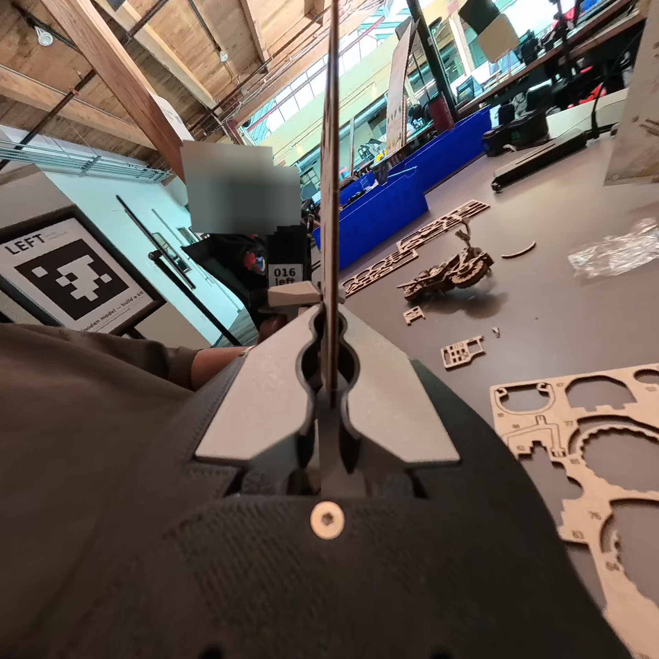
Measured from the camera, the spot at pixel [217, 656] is 38 millimetres away.
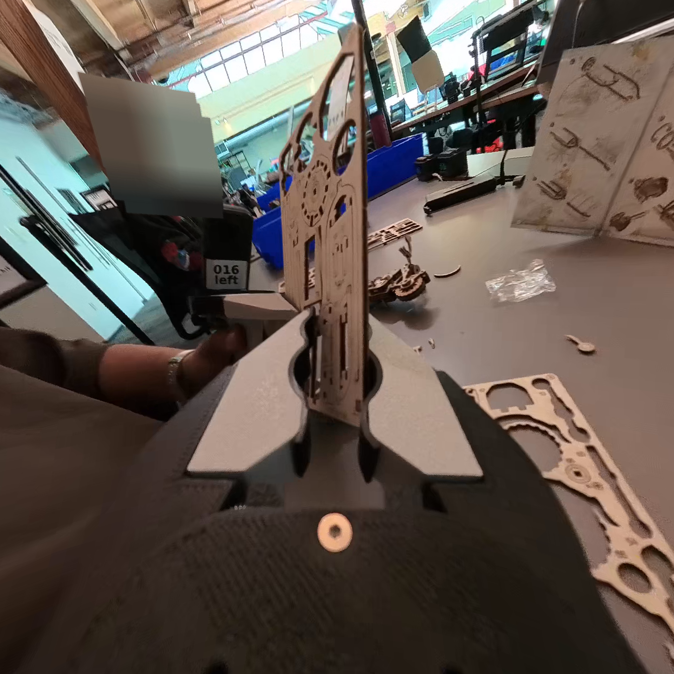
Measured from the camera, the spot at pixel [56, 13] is 3529 millimetres away.
